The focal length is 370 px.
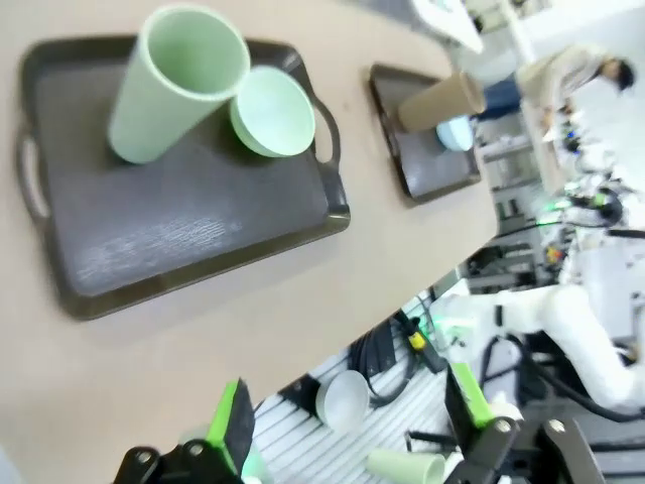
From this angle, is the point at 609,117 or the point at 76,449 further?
the point at 609,117

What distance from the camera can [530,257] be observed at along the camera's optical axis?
243.1 centimetres

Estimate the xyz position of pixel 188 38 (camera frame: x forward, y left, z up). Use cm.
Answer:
(25.4, 11.0, 17.2)

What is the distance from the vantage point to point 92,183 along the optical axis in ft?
0.996

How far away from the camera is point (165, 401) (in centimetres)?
32.7

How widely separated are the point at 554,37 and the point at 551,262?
2.948 metres

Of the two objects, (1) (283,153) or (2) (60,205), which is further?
(1) (283,153)

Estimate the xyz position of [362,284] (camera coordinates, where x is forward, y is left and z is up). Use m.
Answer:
(0.552, -0.060, -0.056)

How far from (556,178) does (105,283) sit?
2640mm

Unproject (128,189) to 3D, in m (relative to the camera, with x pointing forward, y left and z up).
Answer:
(0.330, 0.195, 0.059)

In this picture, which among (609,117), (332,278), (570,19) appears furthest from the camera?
(609,117)

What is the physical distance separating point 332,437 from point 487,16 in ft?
14.159

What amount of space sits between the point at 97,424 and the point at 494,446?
0.345 metres

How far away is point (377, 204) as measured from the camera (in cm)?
60.6

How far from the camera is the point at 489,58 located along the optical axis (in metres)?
3.402

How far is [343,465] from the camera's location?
670 millimetres

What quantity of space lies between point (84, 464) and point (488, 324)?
0.926 meters

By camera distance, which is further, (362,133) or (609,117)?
(609,117)

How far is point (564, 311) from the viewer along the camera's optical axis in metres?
0.700

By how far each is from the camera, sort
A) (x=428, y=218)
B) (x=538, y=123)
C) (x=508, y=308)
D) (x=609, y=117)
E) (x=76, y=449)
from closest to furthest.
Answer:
(x=76, y=449)
(x=428, y=218)
(x=508, y=308)
(x=538, y=123)
(x=609, y=117)

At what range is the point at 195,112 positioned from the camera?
242mm

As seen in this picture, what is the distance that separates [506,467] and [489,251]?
286.5 cm

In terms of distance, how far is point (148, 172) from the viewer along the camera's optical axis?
1.136 feet
